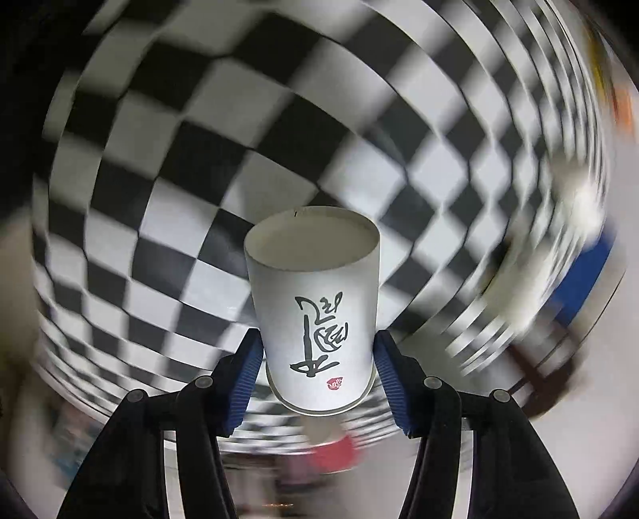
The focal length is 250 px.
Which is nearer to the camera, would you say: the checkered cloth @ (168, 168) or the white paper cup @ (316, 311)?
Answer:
I'd say the white paper cup.
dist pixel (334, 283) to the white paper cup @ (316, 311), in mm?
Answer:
It's about 12mm.
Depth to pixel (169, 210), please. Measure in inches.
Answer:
The camera is 4.7in from pixel (169, 210).
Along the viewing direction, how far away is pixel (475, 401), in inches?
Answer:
About 2.5in.
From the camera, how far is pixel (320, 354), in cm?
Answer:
Around 9.3cm.
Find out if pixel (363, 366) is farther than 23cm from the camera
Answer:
nope
